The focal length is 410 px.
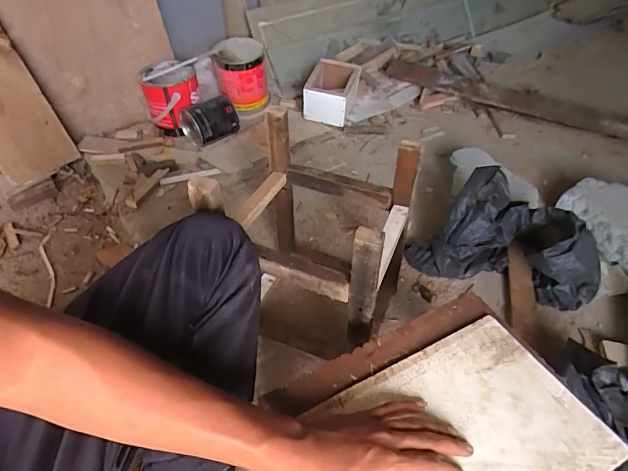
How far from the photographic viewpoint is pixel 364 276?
1.619ft

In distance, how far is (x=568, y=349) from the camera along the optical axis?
665 millimetres

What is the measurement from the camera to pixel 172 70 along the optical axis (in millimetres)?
1158

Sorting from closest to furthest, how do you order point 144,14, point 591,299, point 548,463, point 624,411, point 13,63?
point 548,463 < point 624,411 < point 591,299 < point 13,63 < point 144,14

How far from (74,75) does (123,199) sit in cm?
37.3

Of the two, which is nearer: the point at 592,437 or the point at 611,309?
the point at 592,437

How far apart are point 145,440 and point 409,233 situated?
0.743 m

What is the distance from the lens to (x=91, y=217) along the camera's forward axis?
1002 millimetres

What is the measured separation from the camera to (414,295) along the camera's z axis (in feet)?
2.674

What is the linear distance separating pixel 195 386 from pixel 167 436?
0.042 meters

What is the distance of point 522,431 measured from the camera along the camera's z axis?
42.4 centimetres

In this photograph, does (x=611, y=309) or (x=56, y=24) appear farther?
(x=56, y=24)

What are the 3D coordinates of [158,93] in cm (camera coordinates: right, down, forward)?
(-40.9, -37.6, 108.5)

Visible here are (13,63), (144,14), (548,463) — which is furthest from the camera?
(144,14)

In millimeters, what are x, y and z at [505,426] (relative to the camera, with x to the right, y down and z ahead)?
(200, 199, 428)

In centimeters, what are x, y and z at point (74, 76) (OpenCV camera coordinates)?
(-61.8, -41.0, 105.8)

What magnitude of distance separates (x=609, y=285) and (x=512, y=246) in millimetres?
197

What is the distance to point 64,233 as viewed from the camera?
983mm

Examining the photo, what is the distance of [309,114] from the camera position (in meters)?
1.197

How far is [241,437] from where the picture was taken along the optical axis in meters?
0.349

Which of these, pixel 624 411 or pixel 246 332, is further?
pixel 624 411

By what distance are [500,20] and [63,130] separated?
1.753m
